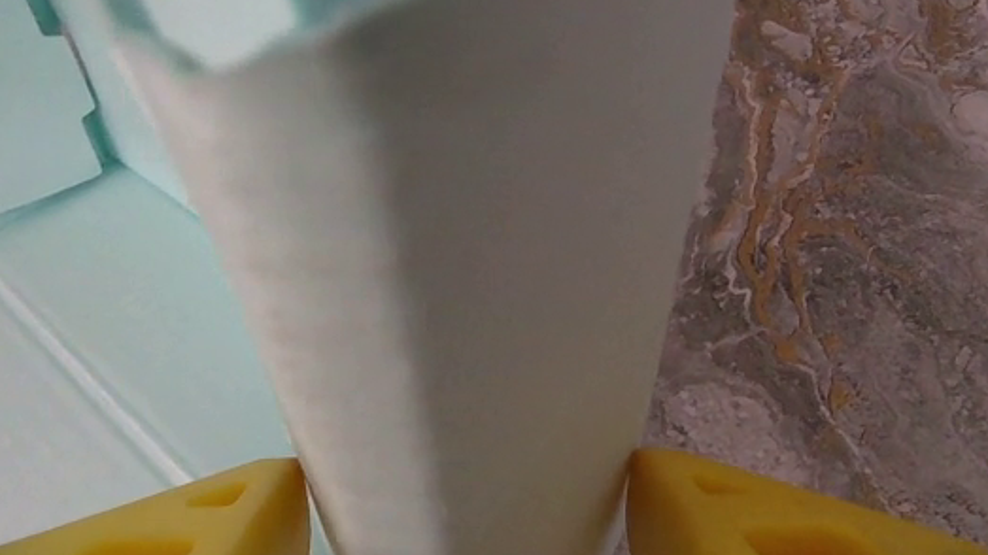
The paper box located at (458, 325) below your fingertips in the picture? no
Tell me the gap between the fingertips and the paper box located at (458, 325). 42 millimeters
